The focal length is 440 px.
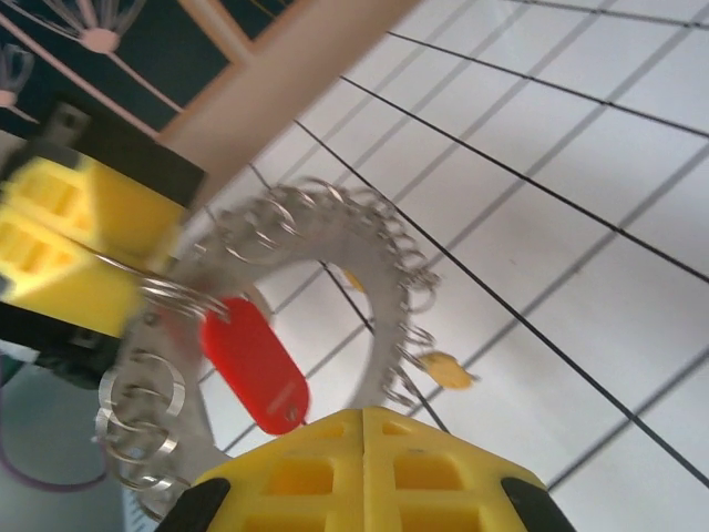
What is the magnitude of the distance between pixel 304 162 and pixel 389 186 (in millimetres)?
177

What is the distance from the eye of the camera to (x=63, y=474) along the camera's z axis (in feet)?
1.794

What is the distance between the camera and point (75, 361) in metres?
0.419

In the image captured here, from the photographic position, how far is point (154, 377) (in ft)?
0.442

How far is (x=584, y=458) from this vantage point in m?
0.271

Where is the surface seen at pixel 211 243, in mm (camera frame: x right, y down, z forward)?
(-46, -9, 139)

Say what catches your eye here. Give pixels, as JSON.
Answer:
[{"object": "keyring", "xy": [376, 305]}]

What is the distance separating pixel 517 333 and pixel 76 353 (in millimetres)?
401

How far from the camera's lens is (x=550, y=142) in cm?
40.9

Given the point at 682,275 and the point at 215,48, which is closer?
the point at 682,275

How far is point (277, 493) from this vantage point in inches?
2.70

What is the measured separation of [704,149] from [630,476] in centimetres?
24.8

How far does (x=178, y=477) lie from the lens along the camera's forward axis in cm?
13.5

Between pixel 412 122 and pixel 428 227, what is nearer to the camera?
pixel 428 227

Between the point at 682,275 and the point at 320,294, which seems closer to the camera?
the point at 682,275

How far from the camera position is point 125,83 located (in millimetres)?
620

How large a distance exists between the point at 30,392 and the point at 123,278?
30.43 inches

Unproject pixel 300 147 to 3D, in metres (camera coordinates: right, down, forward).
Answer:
(-0.079, -0.181, 0.646)
